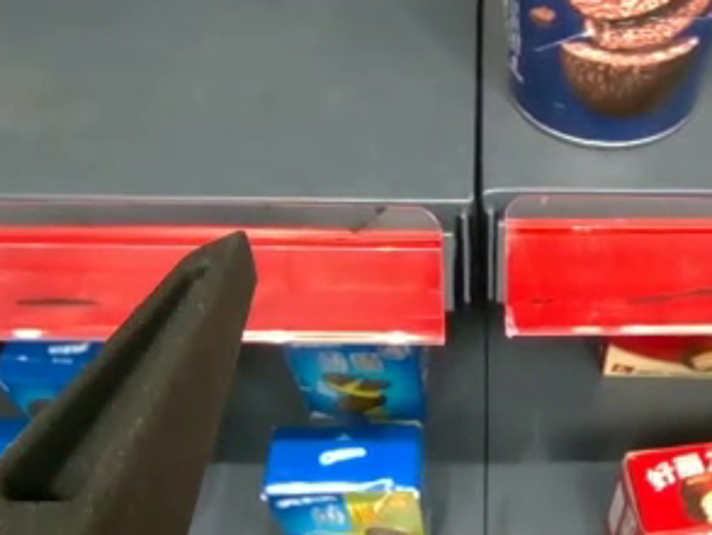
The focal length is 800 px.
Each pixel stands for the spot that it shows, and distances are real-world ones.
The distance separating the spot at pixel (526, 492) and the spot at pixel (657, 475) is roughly 14 cm.
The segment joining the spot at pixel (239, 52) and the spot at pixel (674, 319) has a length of 19 cm.
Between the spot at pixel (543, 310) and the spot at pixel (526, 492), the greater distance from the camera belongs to the spot at pixel (526, 492).
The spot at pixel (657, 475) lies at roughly 47 cm from the camera.
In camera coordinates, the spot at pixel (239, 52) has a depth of 31 cm.
